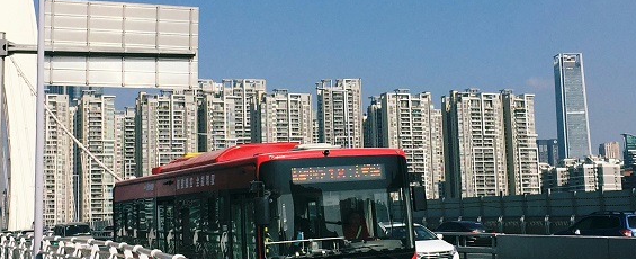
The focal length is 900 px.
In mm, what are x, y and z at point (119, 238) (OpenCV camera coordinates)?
(-4348, 2388, 19700)

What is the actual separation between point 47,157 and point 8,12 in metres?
21.5

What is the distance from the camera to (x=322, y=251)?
11196 mm

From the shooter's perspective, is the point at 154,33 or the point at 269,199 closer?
the point at 269,199

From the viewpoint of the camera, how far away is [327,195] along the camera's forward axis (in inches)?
456

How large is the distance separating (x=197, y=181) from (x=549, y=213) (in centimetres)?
2793

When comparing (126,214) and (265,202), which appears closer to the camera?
(265,202)

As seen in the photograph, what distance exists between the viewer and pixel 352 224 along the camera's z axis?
37.9 ft

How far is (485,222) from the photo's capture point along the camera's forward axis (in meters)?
42.7

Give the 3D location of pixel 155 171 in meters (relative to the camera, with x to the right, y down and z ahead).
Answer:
(-3.18, 0.83, 17.65)

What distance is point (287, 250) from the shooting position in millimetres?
11210

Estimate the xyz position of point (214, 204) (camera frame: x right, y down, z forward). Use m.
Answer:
(-1.52, 1.10, 13.13)

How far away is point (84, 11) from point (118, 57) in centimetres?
145

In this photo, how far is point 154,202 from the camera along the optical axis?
1663cm

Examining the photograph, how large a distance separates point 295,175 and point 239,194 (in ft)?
3.14

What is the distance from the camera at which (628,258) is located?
18.2 meters

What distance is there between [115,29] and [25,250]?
611 cm

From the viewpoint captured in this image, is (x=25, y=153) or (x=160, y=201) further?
(x=25, y=153)

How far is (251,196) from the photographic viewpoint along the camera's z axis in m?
11.7

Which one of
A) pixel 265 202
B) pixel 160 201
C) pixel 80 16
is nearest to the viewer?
pixel 265 202

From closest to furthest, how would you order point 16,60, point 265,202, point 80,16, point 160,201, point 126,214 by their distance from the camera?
point 265,202 < point 160,201 < point 126,214 < point 80,16 < point 16,60

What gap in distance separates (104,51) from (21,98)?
24.0 meters

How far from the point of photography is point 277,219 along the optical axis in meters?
11.4
